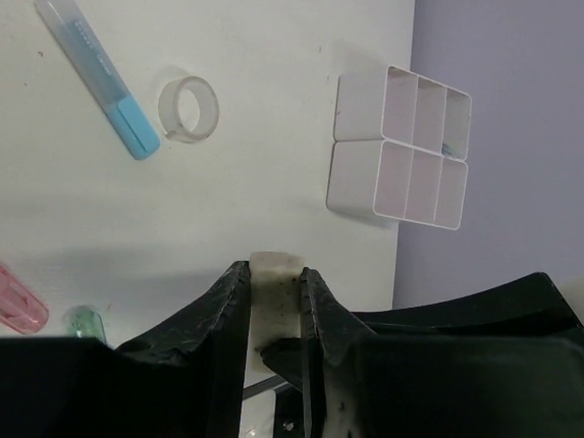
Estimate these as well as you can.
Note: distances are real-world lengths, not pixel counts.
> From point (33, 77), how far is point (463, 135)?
51.9 centimeters
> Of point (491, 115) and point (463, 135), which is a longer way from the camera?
point (491, 115)
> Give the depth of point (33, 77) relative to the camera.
25.2 centimeters
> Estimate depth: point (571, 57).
62.5 centimeters
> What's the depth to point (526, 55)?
66.2 centimeters
